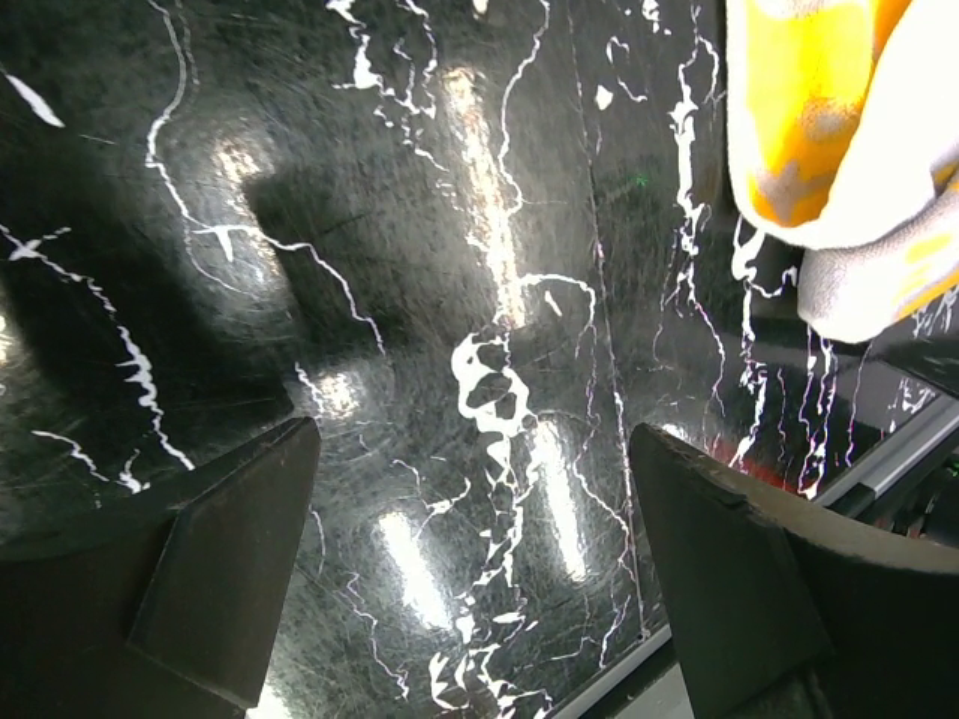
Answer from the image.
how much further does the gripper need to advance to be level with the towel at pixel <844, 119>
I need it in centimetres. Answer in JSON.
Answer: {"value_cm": 13.6}
